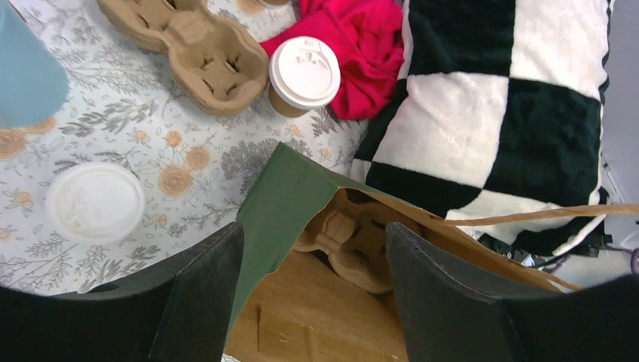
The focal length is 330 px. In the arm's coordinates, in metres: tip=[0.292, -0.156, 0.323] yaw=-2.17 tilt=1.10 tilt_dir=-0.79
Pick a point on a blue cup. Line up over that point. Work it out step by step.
Blue cup: pixel (34, 82)
Going straight down, the gripper lands at: (287, 230)
Offset right in the image: about -0.216 m
Offset up in the image: about 0.152 m
Image right, in the arm's axes = (cos(yaw), sin(yaw)) = (cos(-2.17), sin(-2.17)) = (-0.564, -0.826)
Image up, in the arm's axes = (-sin(yaw), cos(yaw)) = (0.826, -0.564)
Move = offset right * image right + offset up * image up = -0.216 * (-0.564, -0.826) + 0.152 * (0.826, -0.564) = (0.247, 0.093) m
New position = tip + move = (0.292, -0.156) + (0.247, 0.093) = (0.539, -0.063) m
Distance to move = sqrt(0.247^2 + 0.093^2) = 0.264 m
Already lined up (within 0.02 m)? 0.264 >= 0.02, so no
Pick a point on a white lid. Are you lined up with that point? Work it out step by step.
White lid: pixel (96, 200)
Going straight down, the gripper lands at: (287, 230)
Offset right in the image: about -0.161 m
Offset up in the image: about 0.040 m
Image right, in the arm's axes = (cos(yaw), sin(yaw)) = (cos(-2.17), sin(-2.17)) = (-0.564, -0.826)
Image up, in the arm's axes = (-sin(yaw), cos(yaw)) = (0.826, -0.564)
Move = offset right * image right + offset up * image up = -0.161 * (-0.564, -0.826) + 0.040 * (0.826, -0.564) = (0.124, 0.110) m
New position = tip + move = (0.292, -0.156) + (0.124, 0.110) = (0.416, -0.046) m
Distance to move = sqrt(0.124^2 + 0.110^2) = 0.166 m
Lined up (within 0.02 m)? 0.166 >= 0.02, so no
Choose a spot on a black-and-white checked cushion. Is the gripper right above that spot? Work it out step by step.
Black-and-white checked cushion: pixel (480, 147)
Going straight down, the gripper lands at: (287, 230)
Offset right in the image: about 0.276 m
Offset up in the image: about 0.113 m
Image right, in the arm's axes = (cos(yaw), sin(yaw)) = (cos(-2.17), sin(-2.17)) = (-0.564, -0.826)
Image up, in the arm's axes = (-sin(yaw), cos(yaw)) = (0.826, -0.564)
Move = offset right * image right + offset up * image up = 0.276 * (-0.564, -0.826) + 0.113 * (0.826, -0.564) = (-0.062, -0.292) m
New position = tip + move = (0.292, -0.156) + (-0.062, -0.292) = (0.230, -0.448) m
Distance to move = sqrt((-0.062)^2 + (-0.292)^2) = 0.299 m
Lined up (within 0.02 m)? 0.299 >= 0.02, so no
